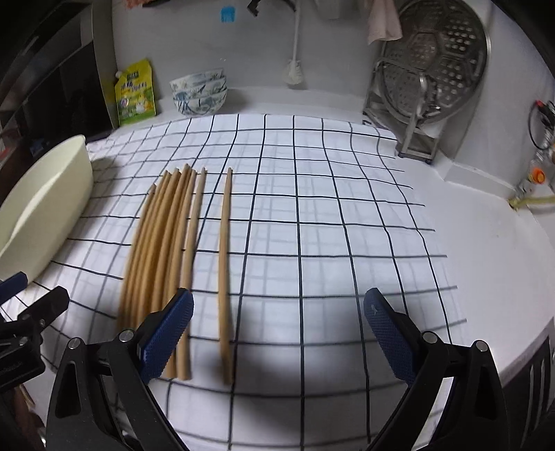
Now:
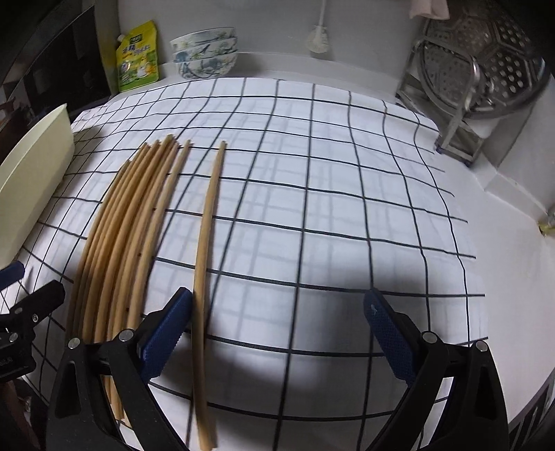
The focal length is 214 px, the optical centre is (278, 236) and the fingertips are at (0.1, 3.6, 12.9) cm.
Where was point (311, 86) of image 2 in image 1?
[291, 118]
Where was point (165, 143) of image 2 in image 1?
[184, 171]
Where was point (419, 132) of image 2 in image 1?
[381, 143]
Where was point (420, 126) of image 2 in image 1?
[381, 138]
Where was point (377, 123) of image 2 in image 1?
[345, 142]
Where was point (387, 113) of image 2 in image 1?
[353, 133]
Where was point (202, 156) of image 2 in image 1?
[216, 180]
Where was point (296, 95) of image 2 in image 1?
[280, 127]
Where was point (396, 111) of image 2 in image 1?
[360, 130]
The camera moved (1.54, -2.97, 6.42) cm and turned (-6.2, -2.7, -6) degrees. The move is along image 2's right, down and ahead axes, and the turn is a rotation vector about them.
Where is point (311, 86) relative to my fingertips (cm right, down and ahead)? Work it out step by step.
Match in image 1: (291, 118)
Lens distortion: too large to triangulate
Estimated depth ≈ 22.3 cm
Right of the camera ≈ 4.2 cm
Down from the camera ≈ -19.3 cm
Offset = (right, down, depth) − fingertips = (4.2, -19.3, 22.3) − (0.1, 3.6, 12.9) = (4.1, -22.9, 9.4) cm
Would closing now pinch that exact spot? no
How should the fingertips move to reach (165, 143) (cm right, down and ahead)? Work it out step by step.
Match in image 1: (184, 171)
Lens distortion: too large to triangulate
Estimated depth ≈ 18.1 cm
Right of the camera ≈ -11.6 cm
Down from the camera ≈ -9.5 cm
Offset = (right, down, depth) − fingertips = (-11.6, -9.5, 18.1) − (0.1, 3.6, 12.9) = (-11.7, -13.1, 5.2) cm
Would closing now pinch that exact spot? no
